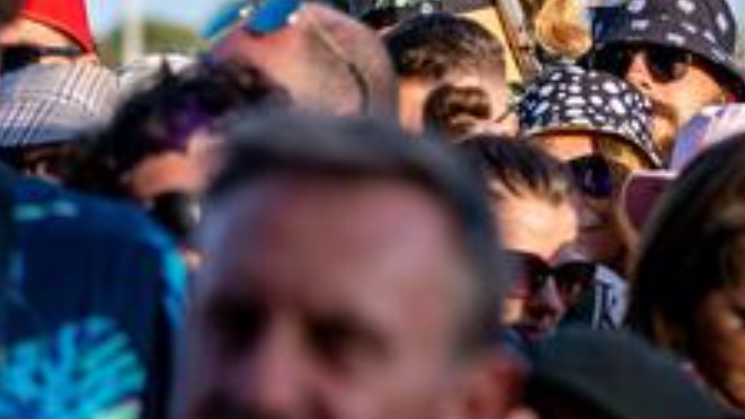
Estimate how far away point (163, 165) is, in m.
4.773
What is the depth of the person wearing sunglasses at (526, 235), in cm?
607.4
